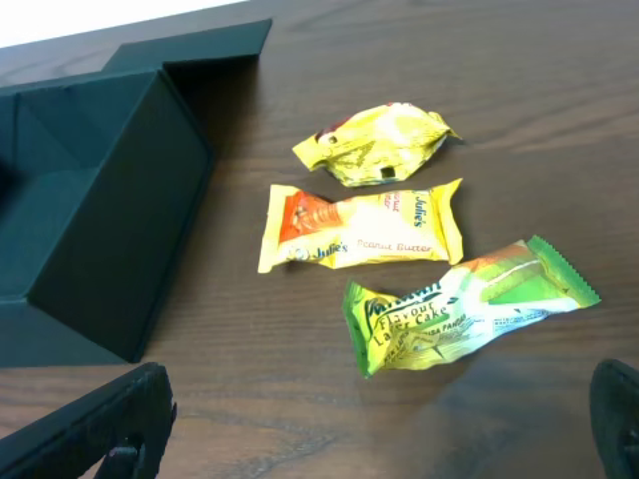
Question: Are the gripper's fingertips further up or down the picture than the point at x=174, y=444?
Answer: up

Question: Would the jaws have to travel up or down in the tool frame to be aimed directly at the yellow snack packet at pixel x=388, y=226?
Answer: down

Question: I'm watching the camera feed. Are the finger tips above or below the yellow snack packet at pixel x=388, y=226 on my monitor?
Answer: below

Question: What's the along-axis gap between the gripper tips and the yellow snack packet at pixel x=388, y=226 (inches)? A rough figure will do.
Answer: 6 inches

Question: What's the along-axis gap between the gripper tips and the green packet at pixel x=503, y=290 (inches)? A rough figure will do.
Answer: 4 inches

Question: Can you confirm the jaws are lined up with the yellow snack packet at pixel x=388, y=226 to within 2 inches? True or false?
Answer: true

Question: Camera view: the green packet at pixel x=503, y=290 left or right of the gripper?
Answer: right

